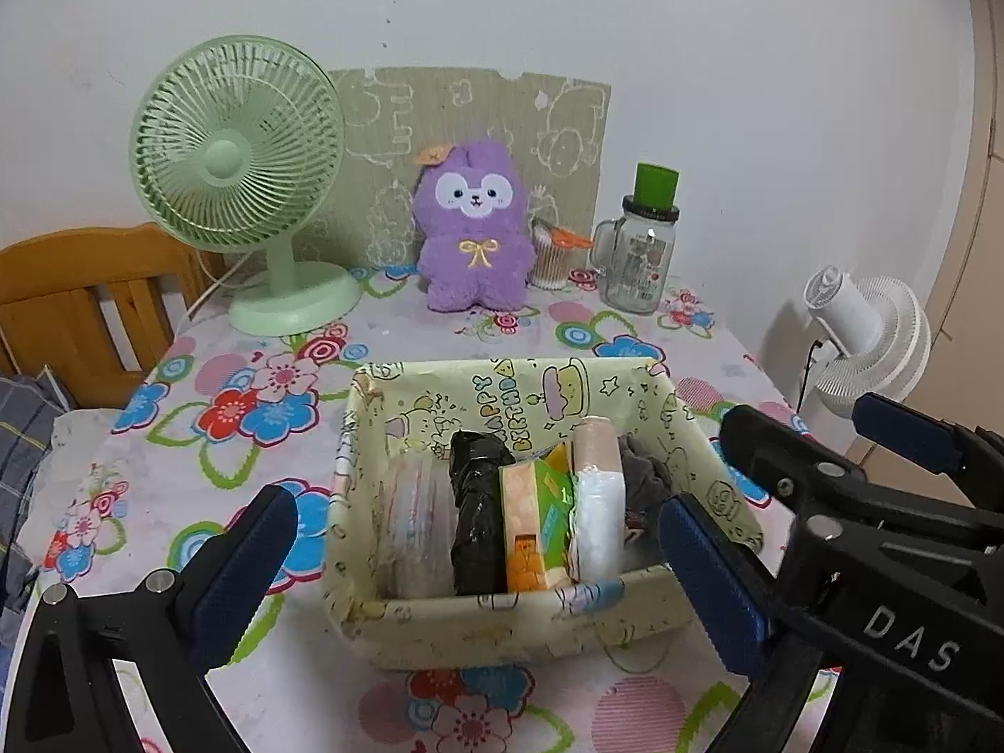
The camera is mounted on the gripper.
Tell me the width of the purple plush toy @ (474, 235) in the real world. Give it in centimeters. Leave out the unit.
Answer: 13.2
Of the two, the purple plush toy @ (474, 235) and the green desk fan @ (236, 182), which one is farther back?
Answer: purple plush toy
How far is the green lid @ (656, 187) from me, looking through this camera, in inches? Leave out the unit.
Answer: 17.5
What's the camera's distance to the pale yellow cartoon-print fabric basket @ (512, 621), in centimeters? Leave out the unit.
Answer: 14.1
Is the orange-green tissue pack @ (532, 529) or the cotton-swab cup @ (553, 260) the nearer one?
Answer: orange-green tissue pack
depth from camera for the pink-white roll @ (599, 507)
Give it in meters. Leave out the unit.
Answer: 0.205
